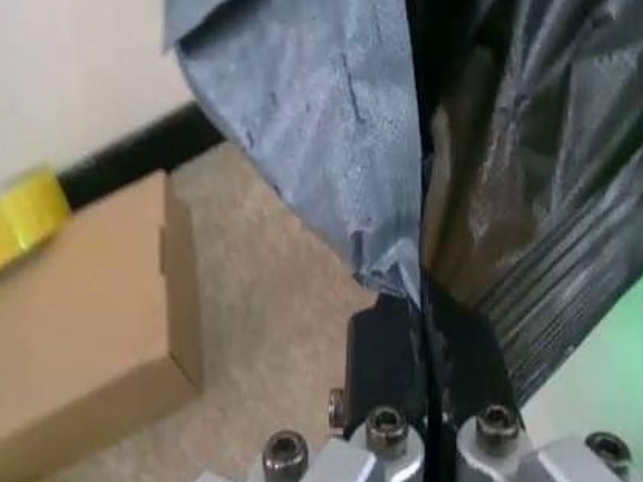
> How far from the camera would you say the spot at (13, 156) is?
0.57m
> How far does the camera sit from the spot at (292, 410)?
0.40m
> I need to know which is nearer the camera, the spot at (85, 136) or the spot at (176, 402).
the spot at (176, 402)
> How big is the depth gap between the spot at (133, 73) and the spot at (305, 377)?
0.15m
